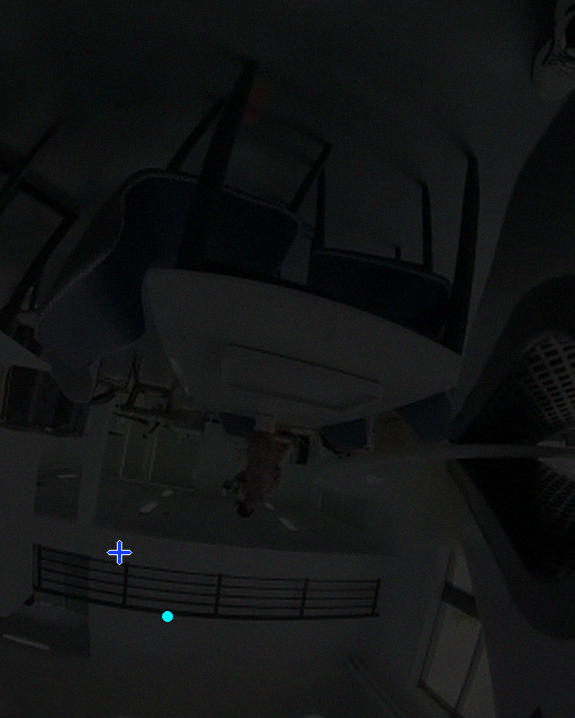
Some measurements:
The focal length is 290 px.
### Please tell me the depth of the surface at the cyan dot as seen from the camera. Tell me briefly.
Maybe 3.17 metres.

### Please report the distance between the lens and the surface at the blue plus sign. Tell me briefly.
That's 3.34 metres.

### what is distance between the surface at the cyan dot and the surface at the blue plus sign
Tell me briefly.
roughly 1.28 metres

